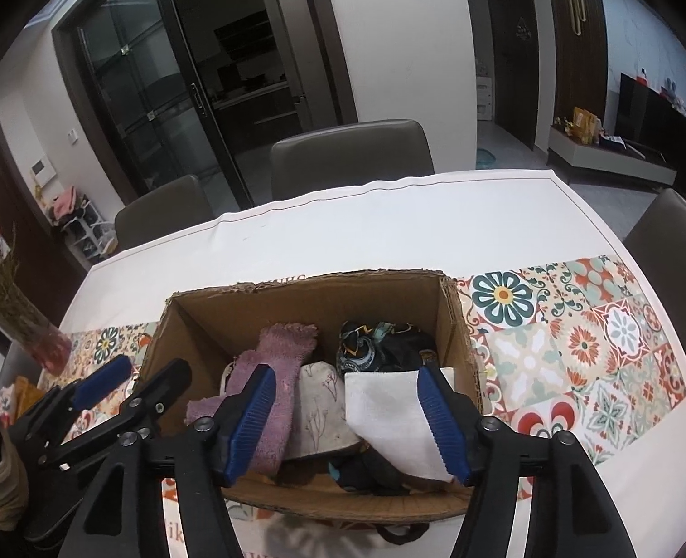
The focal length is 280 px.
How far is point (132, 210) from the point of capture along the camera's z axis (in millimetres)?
634

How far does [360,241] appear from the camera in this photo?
0.453 meters

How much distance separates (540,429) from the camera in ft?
0.671

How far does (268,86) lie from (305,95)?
1818mm

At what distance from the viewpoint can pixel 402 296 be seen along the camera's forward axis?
0.198 meters

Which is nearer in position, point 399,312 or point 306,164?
point 399,312

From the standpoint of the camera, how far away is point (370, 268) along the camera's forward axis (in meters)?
0.406

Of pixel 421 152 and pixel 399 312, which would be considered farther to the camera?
pixel 421 152

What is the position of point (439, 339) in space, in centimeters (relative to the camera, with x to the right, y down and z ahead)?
(7.6, 4.7, 20.8)

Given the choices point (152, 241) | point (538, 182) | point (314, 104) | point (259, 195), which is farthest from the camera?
point (259, 195)

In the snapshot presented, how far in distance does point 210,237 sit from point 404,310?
1.706ft

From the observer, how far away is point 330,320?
22.5 centimetres

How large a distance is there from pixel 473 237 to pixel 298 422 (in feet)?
1.209

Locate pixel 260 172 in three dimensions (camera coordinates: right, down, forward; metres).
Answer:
(-0.827, -1.074, 2.583)

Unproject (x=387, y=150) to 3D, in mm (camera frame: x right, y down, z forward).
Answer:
(98, -286, 569)

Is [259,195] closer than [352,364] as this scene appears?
No

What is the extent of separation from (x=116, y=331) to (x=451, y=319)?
0.620m

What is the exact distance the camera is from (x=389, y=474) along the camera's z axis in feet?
0.562

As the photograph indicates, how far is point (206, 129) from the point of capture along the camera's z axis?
4.039ft

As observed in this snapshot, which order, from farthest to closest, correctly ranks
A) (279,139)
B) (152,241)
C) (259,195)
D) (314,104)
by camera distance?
(279,139) > (259,195) > (314,104) > (152,241)

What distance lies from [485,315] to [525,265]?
12.1 cm

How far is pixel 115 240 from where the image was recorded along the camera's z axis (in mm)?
1386

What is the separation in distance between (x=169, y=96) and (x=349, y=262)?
1.520m
